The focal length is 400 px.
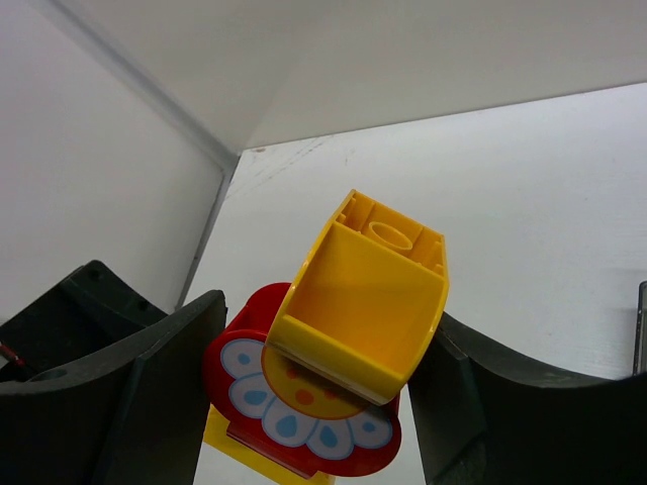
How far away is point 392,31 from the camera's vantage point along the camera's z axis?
518 mm

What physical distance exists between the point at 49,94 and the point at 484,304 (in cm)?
74.6

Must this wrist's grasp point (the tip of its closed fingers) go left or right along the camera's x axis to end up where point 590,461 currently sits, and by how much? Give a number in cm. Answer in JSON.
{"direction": "right", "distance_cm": 3.6}

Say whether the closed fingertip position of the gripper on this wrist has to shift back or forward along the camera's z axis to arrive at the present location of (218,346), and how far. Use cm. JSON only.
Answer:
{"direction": "back", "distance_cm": 3.6}

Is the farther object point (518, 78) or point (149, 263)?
point (149, 263)

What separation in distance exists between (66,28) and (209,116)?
0.270 metres

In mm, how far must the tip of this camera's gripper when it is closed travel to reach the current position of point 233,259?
627

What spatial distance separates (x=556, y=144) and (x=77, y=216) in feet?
2.496

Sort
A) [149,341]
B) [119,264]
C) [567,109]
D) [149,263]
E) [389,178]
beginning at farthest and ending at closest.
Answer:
[149,263]
[119,264]
[389,178]
[567,109]
[149,341]

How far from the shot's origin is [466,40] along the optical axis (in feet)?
1.640

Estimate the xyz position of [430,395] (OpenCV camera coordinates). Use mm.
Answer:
(27, 39, 103)

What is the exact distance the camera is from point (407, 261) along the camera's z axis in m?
0.103

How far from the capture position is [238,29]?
0.585 m

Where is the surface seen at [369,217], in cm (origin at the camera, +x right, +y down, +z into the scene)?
(1.5, -0.9, 13.5)

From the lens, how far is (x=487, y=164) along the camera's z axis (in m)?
0.550

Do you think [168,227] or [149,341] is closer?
[149,341]

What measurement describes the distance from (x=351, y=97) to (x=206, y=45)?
245 mm

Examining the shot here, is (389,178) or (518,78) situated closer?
(518,78)

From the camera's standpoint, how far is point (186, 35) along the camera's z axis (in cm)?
62.5

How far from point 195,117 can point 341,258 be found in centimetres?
82.5

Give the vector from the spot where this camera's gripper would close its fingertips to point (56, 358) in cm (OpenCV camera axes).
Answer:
(-13.2, 3.8, 5.3)

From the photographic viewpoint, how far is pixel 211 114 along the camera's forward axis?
2.651 feet

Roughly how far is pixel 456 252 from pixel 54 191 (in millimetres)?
651

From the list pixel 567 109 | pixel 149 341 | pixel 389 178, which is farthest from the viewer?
pixel 389 178

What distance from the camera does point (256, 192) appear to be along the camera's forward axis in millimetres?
803

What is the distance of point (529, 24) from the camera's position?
45.8 cm

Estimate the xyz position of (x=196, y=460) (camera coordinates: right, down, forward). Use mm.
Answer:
(-37, 62, 115)
